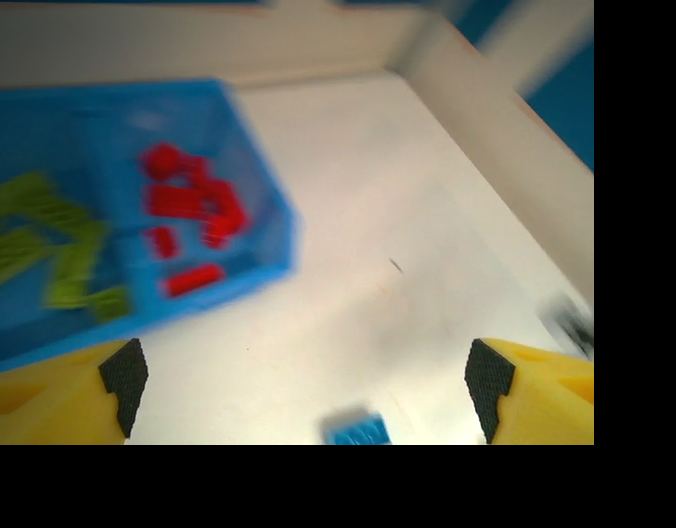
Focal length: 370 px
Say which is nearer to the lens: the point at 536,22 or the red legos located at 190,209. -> the red legos located at 190,209
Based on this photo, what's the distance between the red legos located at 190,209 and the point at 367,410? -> 30.9 cm
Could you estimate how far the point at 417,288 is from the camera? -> 52.0 cm
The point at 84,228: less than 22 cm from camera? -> no
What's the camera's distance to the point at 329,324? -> 44.5 cm
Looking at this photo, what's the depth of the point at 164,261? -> 40.7 cm
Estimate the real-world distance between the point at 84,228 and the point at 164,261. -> 8.7 cm
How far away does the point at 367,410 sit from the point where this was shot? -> 40.7 cm
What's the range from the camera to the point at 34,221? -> 37.5 cm
